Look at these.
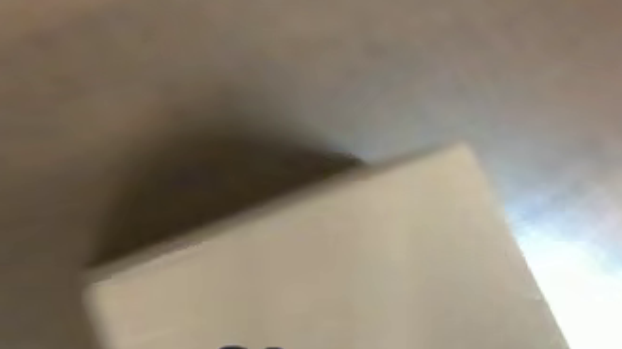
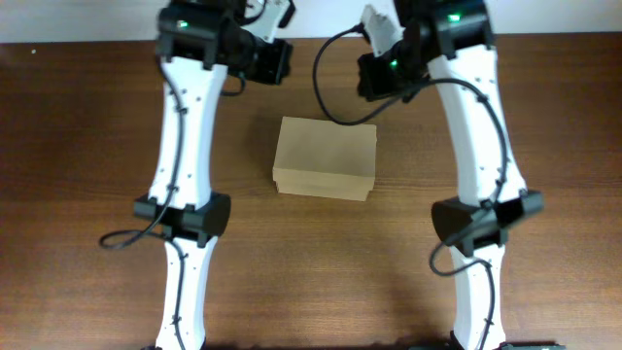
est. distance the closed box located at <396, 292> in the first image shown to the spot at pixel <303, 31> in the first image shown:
0.190m
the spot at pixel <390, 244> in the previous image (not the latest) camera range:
0.296m
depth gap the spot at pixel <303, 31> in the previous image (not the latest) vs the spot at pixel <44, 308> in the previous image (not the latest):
0.076m
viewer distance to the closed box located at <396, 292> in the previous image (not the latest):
0.294m
